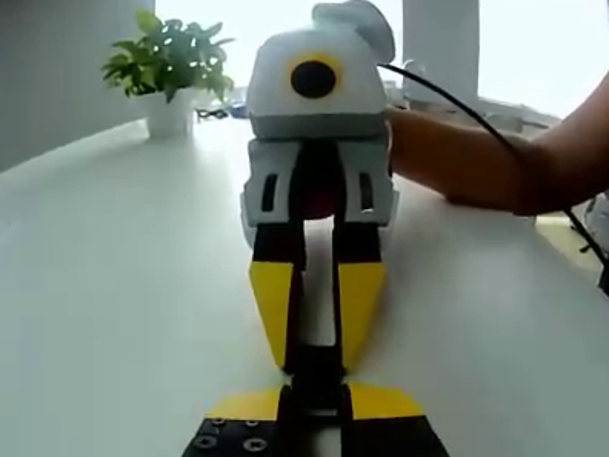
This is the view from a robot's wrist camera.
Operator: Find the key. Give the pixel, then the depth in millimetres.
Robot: Not in this picture
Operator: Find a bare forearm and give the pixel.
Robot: (489, 163)
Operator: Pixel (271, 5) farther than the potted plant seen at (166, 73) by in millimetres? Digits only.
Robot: 1180
